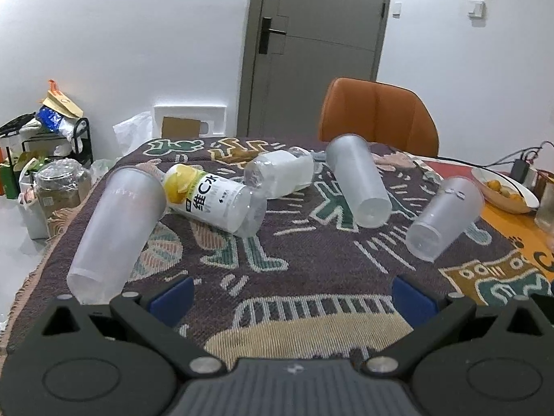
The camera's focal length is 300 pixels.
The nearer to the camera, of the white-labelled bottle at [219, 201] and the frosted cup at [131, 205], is the frosted cup.
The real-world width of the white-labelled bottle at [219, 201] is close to 5.8 cm.
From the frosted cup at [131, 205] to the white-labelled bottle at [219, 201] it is 10.1 cm.
